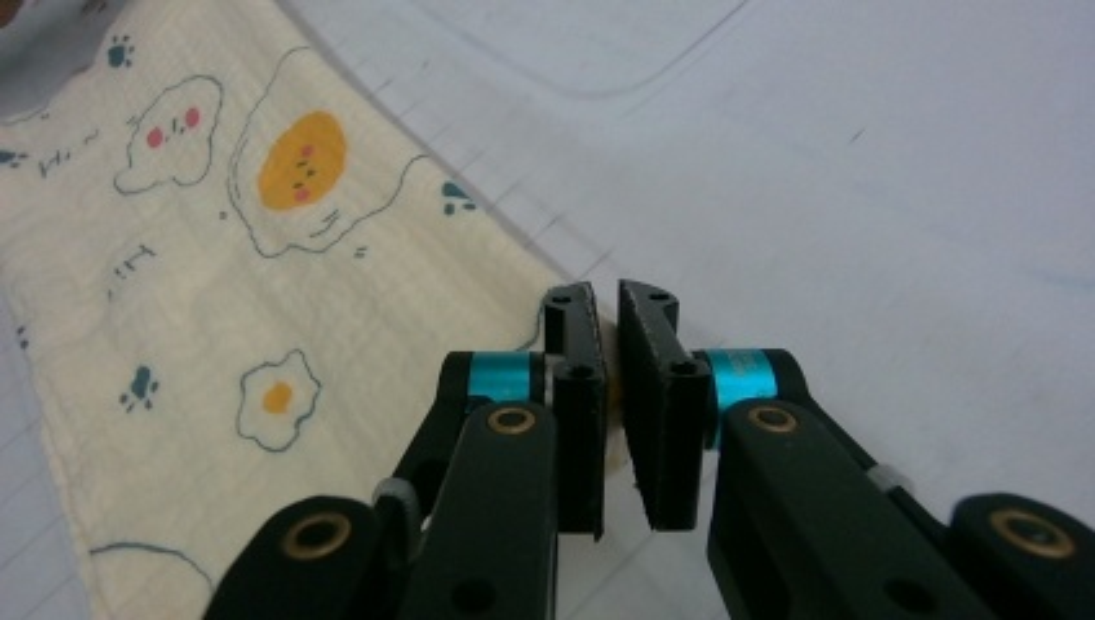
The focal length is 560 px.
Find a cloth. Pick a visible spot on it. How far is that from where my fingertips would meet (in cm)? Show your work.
Where the fingertips would meet: at (590, 352), depth ≈ 11.2 cm
Cloth: at (256, 264), depth ≈ 18.8 cm
Forward = object depth - fingertip depth = 18.8 - 11.2 = 7.6 cm
Right of the fingertips ≈ -10.6 cm
Down from the fingertips ≈ -2.4 cm
Distance = sqrt(forward^2 + right^2 + down^2) = sqrt(7.6^2 + (-10.6)^2 + (-2.4)^2) = 13.3 cm
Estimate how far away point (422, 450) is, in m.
0.074
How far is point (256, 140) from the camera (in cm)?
21.3
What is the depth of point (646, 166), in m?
0.164
